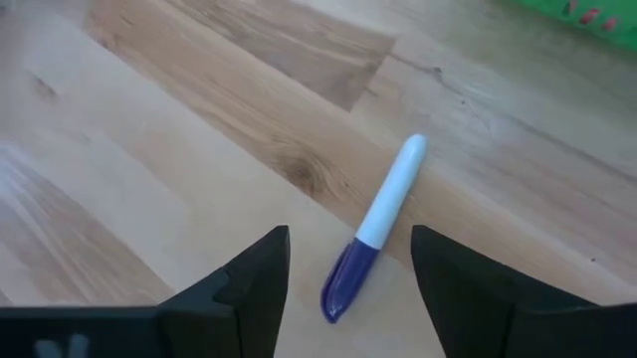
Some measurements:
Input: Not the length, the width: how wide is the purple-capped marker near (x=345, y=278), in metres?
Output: Maybe 0.012 metres.
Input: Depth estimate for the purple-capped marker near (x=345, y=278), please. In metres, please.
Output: 0.142 metres from the camera.
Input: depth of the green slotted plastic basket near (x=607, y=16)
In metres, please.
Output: That's 0.112 metres.
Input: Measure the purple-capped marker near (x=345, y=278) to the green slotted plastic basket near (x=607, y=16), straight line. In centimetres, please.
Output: About 13.7 centimetres apart.
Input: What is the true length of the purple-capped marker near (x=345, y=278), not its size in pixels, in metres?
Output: Maybe 0.090 metres.
